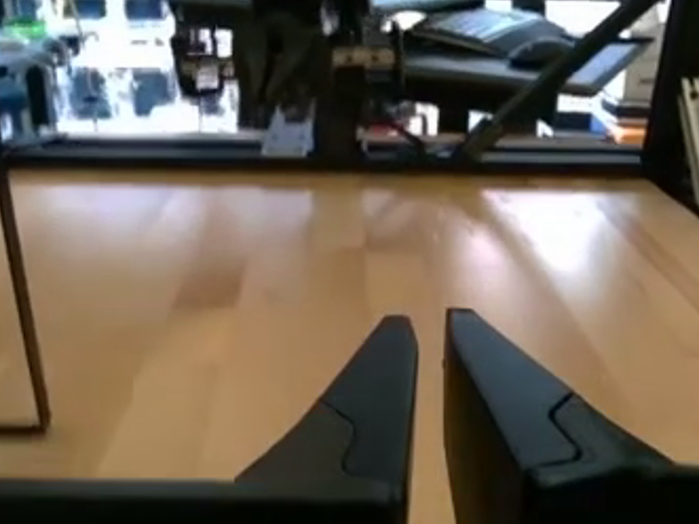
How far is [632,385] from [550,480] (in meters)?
0.39

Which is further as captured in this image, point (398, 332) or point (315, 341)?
point (315, 341)

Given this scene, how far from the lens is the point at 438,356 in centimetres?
8.7

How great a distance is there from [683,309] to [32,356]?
0.43 metres

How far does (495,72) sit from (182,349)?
0.71 m

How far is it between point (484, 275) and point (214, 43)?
279 mm

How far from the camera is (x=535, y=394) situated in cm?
7.7

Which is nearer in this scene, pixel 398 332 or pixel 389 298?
pixel 398 332

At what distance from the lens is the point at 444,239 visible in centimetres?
59.8

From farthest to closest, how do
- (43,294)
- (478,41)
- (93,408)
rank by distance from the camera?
(478,41)
(43,294)
(93,408)

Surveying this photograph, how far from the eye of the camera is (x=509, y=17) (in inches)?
52.27

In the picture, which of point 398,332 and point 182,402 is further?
point 182,402

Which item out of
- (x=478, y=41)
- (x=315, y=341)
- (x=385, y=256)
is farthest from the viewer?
(x=478, y=41)

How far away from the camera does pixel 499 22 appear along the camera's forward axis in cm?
127.9

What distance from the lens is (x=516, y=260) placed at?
1.843ft

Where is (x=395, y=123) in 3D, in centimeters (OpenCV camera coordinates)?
(5.4, -16.0, 78.5)

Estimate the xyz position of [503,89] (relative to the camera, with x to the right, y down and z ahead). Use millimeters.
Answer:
(218, -244, 959)

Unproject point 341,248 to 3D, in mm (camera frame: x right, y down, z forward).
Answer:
(-7, -12, 574)

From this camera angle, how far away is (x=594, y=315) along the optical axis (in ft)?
1.59

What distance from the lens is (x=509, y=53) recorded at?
1067 millimetres

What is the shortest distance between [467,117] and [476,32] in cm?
20.4

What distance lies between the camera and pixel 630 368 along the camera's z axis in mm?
427

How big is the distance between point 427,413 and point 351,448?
0.03 meters
